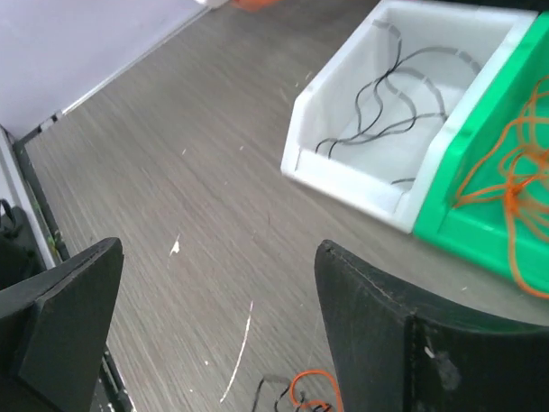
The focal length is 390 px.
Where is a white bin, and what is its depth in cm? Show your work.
Position in the image: (398, 15)
Opposite edges: (334, 198), (447, 4)
Size in pixels = √((447 - 334)² + (198 - 4)²) = 225 px
Real size ≈ 18.7 cm
Depth = focal length · real size / size in pixels = 390 · 18.7 / 225 = 32.4 cm
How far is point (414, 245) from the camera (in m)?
0.30
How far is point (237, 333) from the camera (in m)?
0.31
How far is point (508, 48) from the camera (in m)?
0.28
